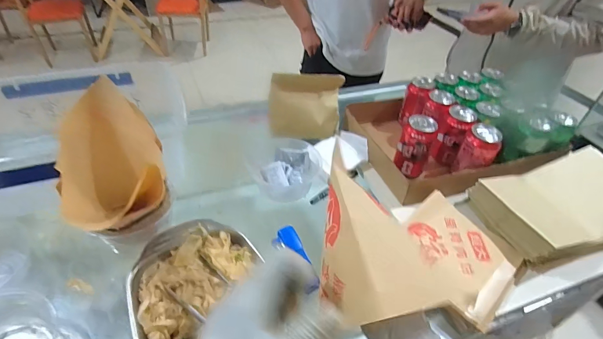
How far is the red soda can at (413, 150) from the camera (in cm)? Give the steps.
Endpoints: (425, 115), (405, 176)
True size: about 12.4 cm
Size in pixels = sqrt((425 - 405)^2 + (176 - 115)^2) = 64 px
Focal length: about 340 px
Distance = focal length * true size / size in pixels = 340 * 12.4 / 64 = 65.9 cm
